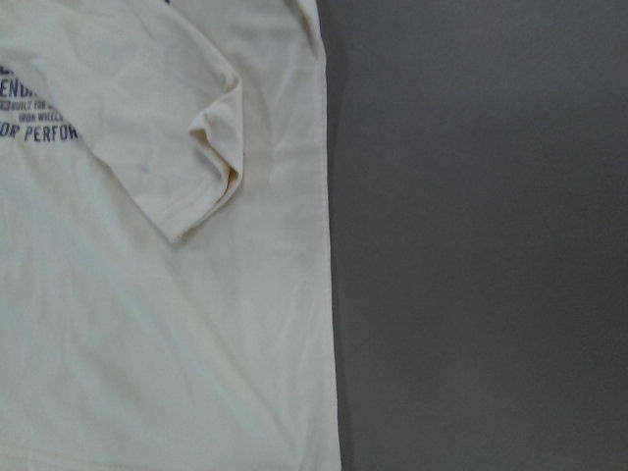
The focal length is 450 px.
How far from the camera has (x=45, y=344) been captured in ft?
0.910

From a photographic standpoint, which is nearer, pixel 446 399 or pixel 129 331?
pixel 446 399

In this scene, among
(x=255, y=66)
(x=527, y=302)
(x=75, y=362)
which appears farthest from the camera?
(x=75, y=362)

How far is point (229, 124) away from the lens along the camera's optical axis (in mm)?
246

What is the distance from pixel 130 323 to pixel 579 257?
244 mm

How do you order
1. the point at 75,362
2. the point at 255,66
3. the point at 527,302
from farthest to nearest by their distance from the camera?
1. the point at 75,362
2. the point at 255,66
3. the point at 527,302

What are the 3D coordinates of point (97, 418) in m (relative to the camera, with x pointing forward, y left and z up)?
(0.271, 0.130, -0.111)

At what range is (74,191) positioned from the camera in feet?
0.891

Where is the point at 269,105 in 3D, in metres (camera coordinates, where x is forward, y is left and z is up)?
(0.247, 0.025, 0.070)

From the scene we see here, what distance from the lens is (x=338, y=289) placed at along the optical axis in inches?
9.59

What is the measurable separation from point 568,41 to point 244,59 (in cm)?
16.4

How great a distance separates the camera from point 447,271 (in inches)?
9.15

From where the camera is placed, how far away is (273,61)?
0.246 m

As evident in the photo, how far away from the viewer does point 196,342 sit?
10.18 inches

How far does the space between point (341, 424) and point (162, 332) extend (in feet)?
0.374

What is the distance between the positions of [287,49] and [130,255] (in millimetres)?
147

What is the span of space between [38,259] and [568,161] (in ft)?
0.992

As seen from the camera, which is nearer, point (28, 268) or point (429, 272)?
point (429, 272)

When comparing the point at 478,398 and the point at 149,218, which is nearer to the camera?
the point at 478,398

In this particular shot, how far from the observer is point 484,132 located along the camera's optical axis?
0.749 feet

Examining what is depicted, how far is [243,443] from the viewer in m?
0.254

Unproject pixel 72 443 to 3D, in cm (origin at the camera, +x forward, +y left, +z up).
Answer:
(27.5, 14.8, -12.7)

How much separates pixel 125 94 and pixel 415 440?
0.248 metres
